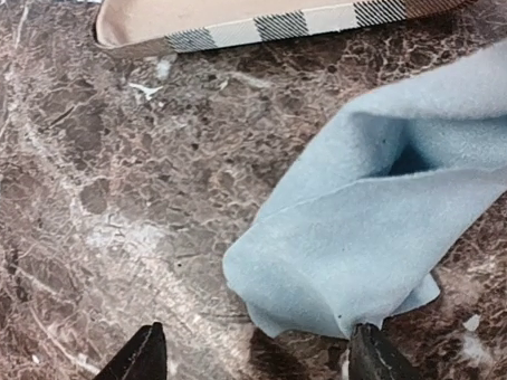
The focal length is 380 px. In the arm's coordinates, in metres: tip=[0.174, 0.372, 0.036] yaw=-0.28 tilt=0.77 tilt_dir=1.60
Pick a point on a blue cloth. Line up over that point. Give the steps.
Blue cloth: at (342, 247)
Going straight down, the gripper lands at: (277, 328)
Offset right in the image ≈ 0.023 m
Offset up in the image ≈ 0.025 m
Image right, in the arm's axes = (cos(yaw), sin(yaw)) = (cos(-0.28), sin(-0.28)) = (0.961, -0.276)
Image up, in the arm's axes = (-sin(yaw), cos(yaw)) = (0.276, 0.961)
Move = offset right × image right + offset up × image up = 0.023 × (0.961, -0.276) + 0.025 × (0.276, 0.961) = (0.029, 0.018) m
New position = tip + move = (0.174, 0.372) + (0.029, 0.018) = (0.203, 0.390) m
Length of the move = √(0.029² + 0.018²) = 0.034 m
Lined up already (within 0.02 m)? 0.034 ≥ 0.02, so no
